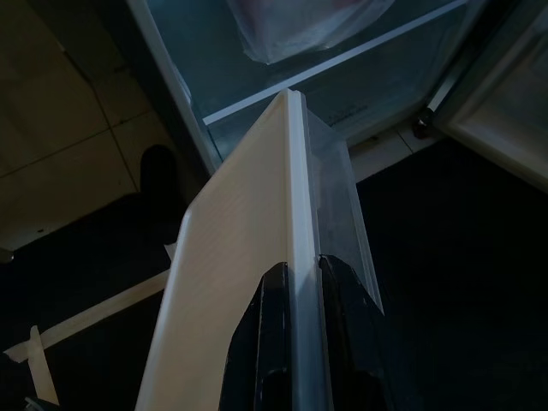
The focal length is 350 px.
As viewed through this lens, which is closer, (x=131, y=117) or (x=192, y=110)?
(x=192, y=110)

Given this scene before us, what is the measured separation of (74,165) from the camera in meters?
0.779

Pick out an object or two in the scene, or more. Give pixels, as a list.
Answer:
- flat white container [247, 257]

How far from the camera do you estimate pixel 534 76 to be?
52.5cm

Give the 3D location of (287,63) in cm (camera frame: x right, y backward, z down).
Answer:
(1.9, -46.8, -18.5)

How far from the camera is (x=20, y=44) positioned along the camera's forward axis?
0.906m

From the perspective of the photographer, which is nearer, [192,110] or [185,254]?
[185,254]

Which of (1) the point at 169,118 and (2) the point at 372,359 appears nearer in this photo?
(2) the point at 372,359

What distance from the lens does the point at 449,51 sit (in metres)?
0.595

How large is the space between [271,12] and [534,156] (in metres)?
0.544

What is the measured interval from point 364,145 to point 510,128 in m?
0.267

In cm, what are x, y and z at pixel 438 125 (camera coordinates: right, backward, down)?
(34.1, -71.0, -15.5)

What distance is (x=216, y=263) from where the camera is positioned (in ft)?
0.728

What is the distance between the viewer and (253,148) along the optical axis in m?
0.229

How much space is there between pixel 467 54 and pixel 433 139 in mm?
195

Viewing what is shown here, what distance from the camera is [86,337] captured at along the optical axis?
650 millimetres

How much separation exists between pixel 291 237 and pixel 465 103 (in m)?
0.650

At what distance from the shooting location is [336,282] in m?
0.090
